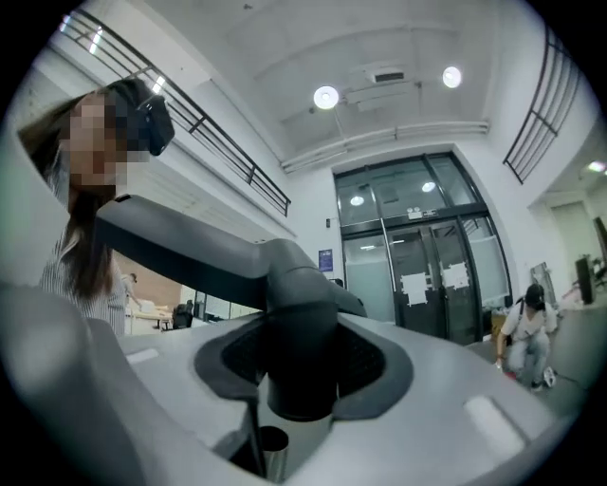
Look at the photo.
the surface at <395, 317> ↔ the surface at <367, 131> distance - 14.4 feet
the surface at <402, 195> ↔ the surface at <425, 192> distance - 1.9 feet
the surface at <377, 195> ↔ the surface at <356, 159> distance - 3.7 feet
depth of the surface at <245, 172> - 7.9 feet
the surface at <377, 195> camera range - 10.4 feet
